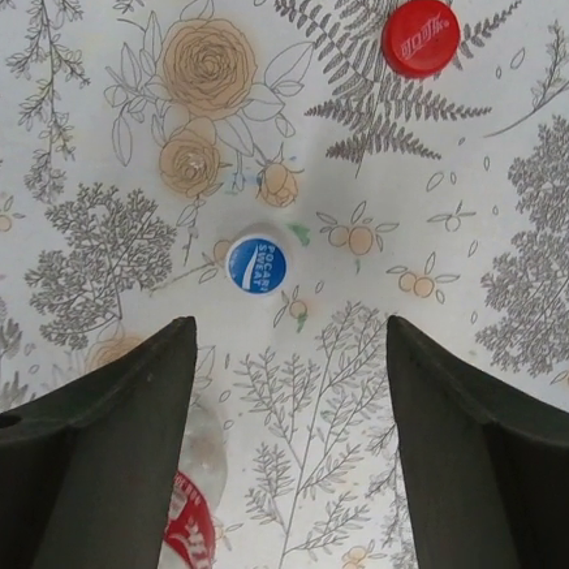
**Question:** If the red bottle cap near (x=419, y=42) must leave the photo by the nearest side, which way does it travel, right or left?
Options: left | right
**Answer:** right

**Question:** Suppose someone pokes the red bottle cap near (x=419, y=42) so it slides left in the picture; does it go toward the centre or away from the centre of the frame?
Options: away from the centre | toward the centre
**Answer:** toward the centre

